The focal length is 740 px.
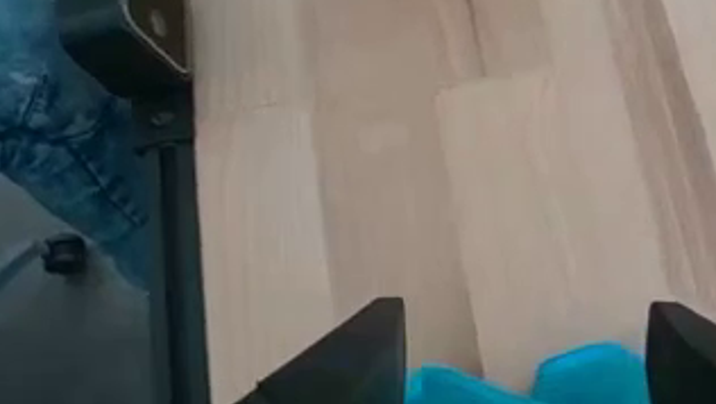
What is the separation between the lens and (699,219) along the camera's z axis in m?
0.242

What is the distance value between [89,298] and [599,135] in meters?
1.165

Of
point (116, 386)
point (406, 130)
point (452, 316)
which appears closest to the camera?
point (452, 316)

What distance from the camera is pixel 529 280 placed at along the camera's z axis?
0.249 metres

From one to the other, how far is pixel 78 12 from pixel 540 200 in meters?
0.167

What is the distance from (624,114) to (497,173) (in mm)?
52

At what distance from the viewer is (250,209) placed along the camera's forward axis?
0.278 metres

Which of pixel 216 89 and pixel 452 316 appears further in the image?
pixel 216 89

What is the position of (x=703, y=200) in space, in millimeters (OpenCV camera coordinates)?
(121, 0, 244)

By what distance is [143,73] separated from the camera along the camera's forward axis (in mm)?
280

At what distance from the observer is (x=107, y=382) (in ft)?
4.038

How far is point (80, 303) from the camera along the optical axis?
50.62 inches

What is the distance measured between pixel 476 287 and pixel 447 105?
0.229ft

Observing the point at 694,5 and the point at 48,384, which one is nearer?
the point at 694,5

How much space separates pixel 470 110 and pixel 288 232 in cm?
8.0

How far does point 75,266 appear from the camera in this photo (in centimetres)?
130.4

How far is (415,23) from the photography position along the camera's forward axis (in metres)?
0.288

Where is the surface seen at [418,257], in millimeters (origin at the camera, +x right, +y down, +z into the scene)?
(22, 20, 259)

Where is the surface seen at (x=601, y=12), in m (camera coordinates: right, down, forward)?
(0.094, -0.073, 0.273)

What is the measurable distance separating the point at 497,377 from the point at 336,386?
0.177 m

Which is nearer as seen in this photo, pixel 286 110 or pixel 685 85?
pixel 685 85

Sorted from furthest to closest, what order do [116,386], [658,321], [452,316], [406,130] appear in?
1. [116,386]
2. [406,130]
3. [452,316]
4. [658,321]

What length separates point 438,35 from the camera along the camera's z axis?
0.284 meters
